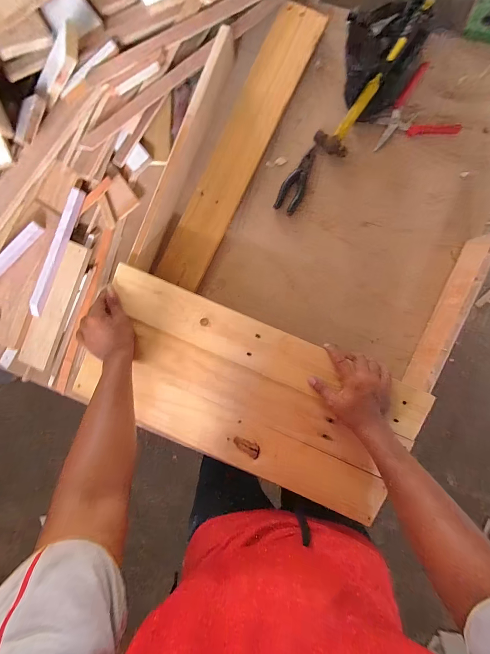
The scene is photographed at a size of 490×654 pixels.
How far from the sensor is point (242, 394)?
0.559 metres

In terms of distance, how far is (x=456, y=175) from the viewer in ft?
1.987

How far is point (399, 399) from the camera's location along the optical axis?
1.769 feet

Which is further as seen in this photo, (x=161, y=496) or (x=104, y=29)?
(x=161, y=496)

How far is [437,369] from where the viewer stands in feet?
1.772

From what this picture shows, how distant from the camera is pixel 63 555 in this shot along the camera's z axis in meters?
0.280

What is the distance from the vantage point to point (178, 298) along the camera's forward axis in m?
0.550

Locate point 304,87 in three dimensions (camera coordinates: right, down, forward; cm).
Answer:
(12.9, -52.2, 63.2)

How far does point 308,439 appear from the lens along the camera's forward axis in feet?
1.861

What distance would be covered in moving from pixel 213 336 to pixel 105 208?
14.70 inches

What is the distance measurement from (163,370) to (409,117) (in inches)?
28.59

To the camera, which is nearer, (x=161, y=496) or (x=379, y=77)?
(x=379, y=77)

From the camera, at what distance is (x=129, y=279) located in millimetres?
550

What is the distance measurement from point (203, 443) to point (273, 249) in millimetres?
432

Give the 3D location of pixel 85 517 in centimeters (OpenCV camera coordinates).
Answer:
(-19.1, 22.8, 34.7)

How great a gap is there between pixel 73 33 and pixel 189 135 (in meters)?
0.228

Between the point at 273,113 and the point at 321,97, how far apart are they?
114mm

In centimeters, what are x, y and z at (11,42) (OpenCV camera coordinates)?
(-41.2, -49.9, 50.9)

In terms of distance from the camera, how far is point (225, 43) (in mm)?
561

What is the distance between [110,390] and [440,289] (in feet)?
2.237

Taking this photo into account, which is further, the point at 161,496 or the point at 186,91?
the point at 161,496
